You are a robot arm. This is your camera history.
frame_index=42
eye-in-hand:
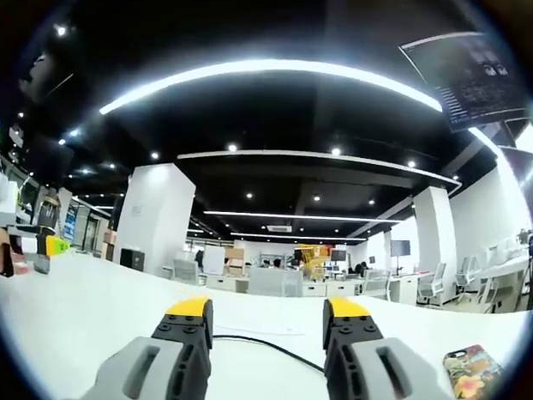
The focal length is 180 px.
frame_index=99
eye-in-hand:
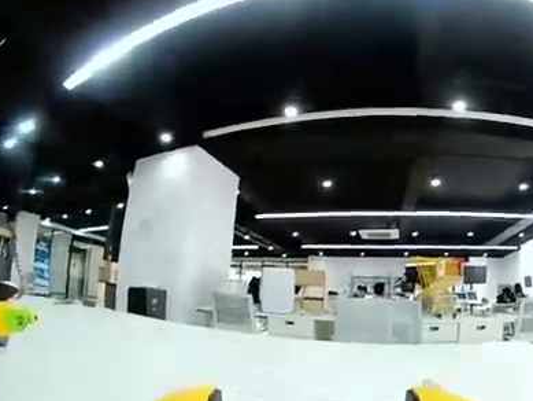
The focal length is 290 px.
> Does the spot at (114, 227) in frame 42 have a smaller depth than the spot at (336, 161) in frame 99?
yep
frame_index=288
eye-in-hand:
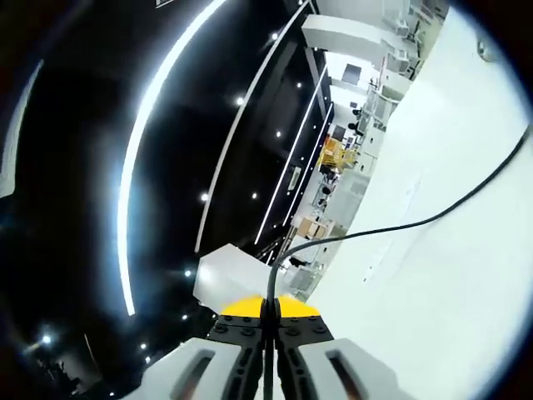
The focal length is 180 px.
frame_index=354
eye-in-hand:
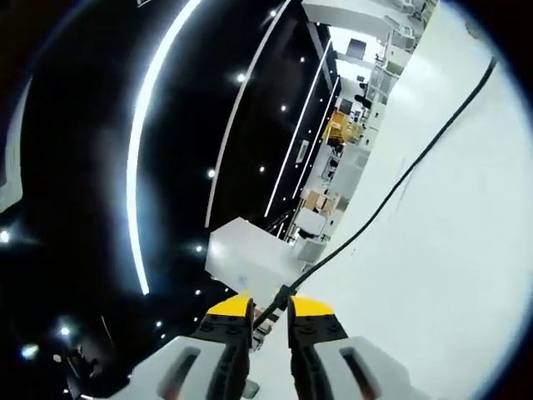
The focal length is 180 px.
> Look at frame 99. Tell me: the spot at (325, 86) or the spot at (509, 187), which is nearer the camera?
spot at (325, 86)
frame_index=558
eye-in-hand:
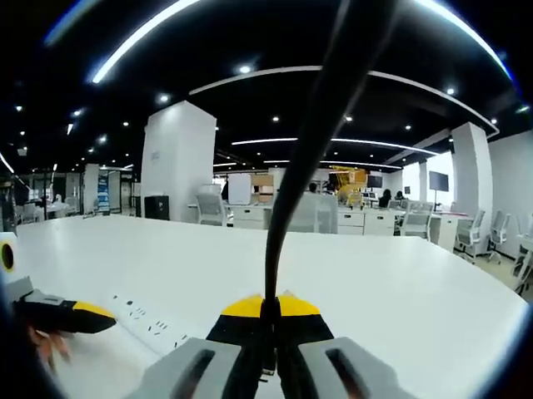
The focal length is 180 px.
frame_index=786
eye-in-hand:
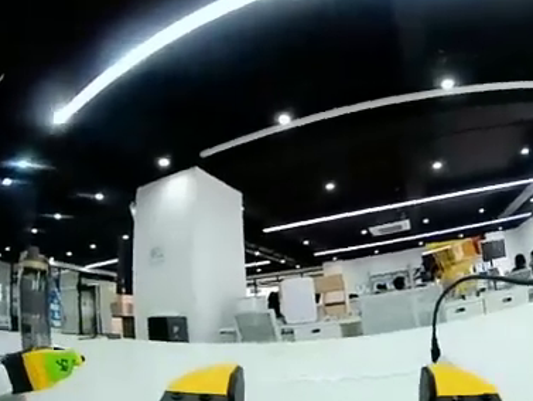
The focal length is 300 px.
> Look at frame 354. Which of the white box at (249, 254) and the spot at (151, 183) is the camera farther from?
white box at (249, 254)
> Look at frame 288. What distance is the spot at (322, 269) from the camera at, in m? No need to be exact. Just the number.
2.3
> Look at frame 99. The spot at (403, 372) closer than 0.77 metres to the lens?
yep
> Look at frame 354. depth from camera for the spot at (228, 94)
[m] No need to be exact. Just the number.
2.5
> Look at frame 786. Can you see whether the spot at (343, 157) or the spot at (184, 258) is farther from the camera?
spot at (343, 157)
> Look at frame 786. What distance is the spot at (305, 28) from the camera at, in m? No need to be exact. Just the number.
2.2
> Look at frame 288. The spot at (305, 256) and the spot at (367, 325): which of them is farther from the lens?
spot at (305, 256)
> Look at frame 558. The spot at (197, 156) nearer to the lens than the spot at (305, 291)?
nope
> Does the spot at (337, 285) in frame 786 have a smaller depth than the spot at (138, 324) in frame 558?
nope
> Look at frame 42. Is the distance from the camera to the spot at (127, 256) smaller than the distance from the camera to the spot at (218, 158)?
yep
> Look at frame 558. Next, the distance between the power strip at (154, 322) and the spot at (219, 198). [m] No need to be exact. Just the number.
2.2
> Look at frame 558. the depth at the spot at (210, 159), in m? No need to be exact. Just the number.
3.2
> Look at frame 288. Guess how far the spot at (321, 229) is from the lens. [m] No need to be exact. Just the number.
3.1
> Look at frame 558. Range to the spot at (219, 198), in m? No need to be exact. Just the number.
2.2
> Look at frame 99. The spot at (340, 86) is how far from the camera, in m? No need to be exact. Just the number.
2.8
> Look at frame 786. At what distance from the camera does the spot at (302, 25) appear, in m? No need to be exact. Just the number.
2.2
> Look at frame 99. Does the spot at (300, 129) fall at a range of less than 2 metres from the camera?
nope
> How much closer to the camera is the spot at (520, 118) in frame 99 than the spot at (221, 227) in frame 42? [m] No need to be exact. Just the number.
3.4
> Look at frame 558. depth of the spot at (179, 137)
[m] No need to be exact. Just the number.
2.3
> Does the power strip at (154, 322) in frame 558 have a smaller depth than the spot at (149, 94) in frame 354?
yep
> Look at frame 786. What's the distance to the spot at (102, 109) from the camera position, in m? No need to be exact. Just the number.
2.9
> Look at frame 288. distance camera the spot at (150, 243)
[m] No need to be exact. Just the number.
2.3
